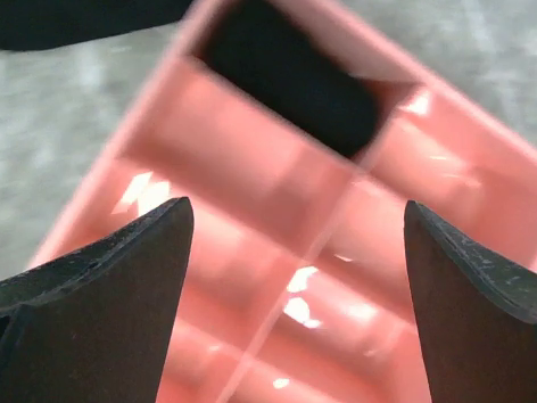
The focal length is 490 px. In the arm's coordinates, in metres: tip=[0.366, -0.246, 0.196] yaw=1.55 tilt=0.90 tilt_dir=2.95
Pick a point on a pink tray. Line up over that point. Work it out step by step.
Pink tray: at (292, 352)
Going straight down, the gripper lands at: (251, 176)
Gap right in the picture ≈ 0.029 m
Gap up in the picture ≈ -0.120 m
Picture right, in the arm's axes = (cos(yaw), sin(yaw)) = (cos(1.55), sin(1.55)) = (0.021, 1.000)
Picture up, in the arm's axes = (-sin(yaw), cos(yaw)) = (-1.000, 0.021)
Move = gap right * picture right + gap up * picture up = 0.029 * (0.021, 1.000) + (-0.120) * (-1.000, 0.021) = (0.121, 0.026) m
Goal = tip + move = (0.366, -0.246) + (0.121, 0.026) = (0.487, -0.220) m
Length of the move = sqrt(0.121^2 + 0.026^2) = 0.124 m
Lined up to begin with (within 0.02 m)? 0.124 >= 0.02, so no
